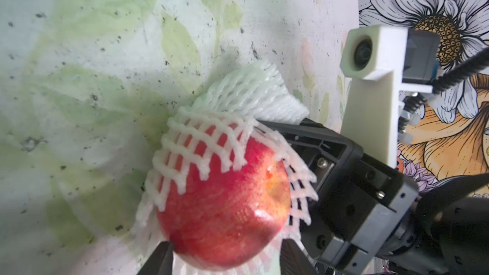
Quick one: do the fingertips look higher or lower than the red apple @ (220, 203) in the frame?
lower

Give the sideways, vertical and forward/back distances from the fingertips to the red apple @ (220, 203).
4 mm left, 20 mm up, 6 mm forward

